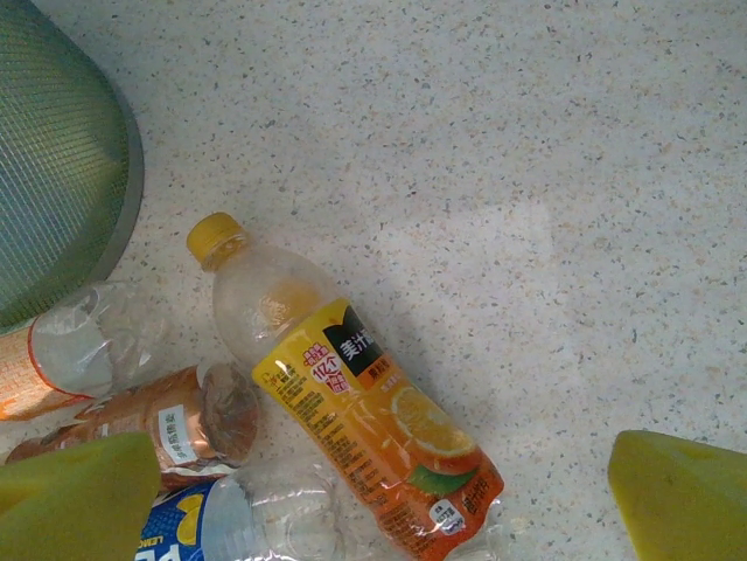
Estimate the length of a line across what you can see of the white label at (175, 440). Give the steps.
True span ≈ 2.7 cm
Edge pixels: (167, 408), (182, 463)
Span in the image = sqrt((182 - 167)^2 + (463 - 408)^2) = 57 px
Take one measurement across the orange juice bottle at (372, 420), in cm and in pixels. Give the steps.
True span ≈ 20.1 cm
Edge pixels: (203, 220), (470, 536)
Span in the image = sqrt((470 - 203)^2 + (536 - 220)^2) = 414 px
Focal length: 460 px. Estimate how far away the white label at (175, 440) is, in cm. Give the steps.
Depth = focal length * true span / span in the image = 460 * 2.7 / 57 = 21.8 cm
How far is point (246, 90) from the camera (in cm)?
29.6
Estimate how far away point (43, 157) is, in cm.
21.1
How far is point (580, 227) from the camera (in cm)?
26.7
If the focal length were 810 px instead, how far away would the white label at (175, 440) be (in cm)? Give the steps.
Depth = focal length * true span / span in the image = 810 * 2.7 / 57 = 38.4 cm
